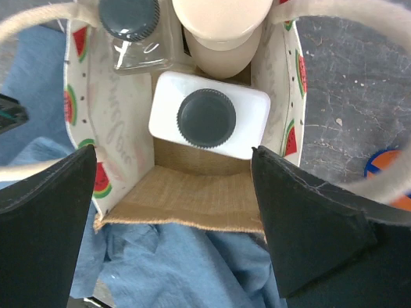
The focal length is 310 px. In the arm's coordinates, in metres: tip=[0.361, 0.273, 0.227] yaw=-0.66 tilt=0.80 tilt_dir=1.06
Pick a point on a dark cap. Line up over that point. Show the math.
Dark cap: at (206, 117)
Spot straight below the gripper: (182, 143)
Gap right in the image: about 0.015 m
Gap up in the image: about 0.017 m
Image right, in the arm's axes = (cos(yaw), sin(yaw)) = (cos(-0.66), sin(-0.66)) = (0.790, -0.613)
Image up, in the arm's axes = (-sin(yaw), cos(yaw)) = (0.613, 0.790)
Move = gap right * image right + gap up * image up = 0.015 * (0.790, -0.613) + 0.017 * (0.613, 0.790) = (0.022, 0.004) m
Target = tip + move = (0.361, 0.273) + (0.022, 0.004) = (0.383, 0.277) m
Distance to move = sqrt(0.022^2 + 0.004^2) = 0.022 m
Lined up before the move (within 0.02 m)? 0.022 >= 0.02, so no
